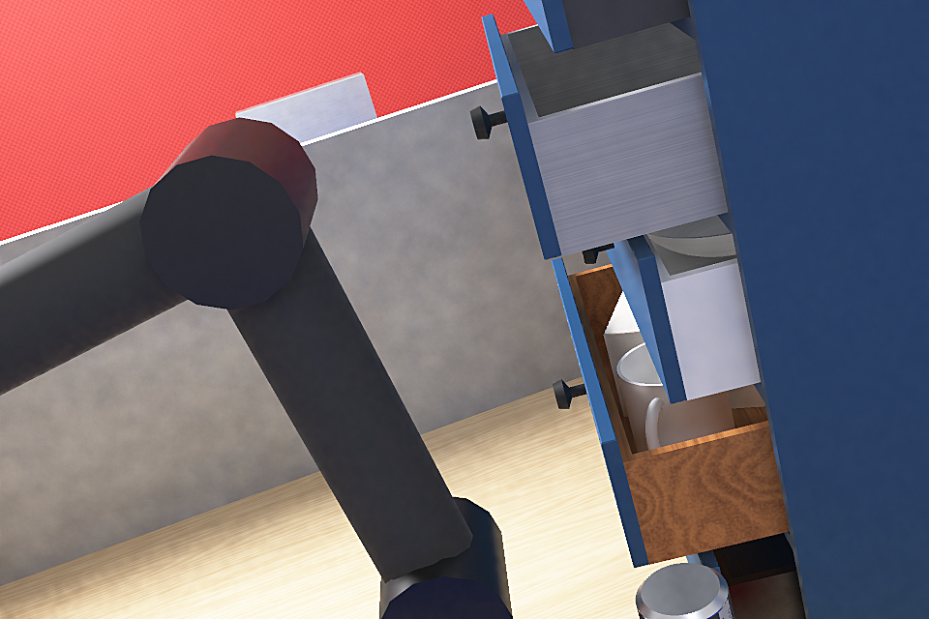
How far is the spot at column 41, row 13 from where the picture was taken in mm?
3348 mm
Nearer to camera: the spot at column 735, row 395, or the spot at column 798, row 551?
the spot at column 798, row 551
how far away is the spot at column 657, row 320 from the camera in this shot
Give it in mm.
727 mm
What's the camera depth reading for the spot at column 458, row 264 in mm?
1335 mm
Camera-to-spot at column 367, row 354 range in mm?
678 mm
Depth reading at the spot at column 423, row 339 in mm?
1358 mm
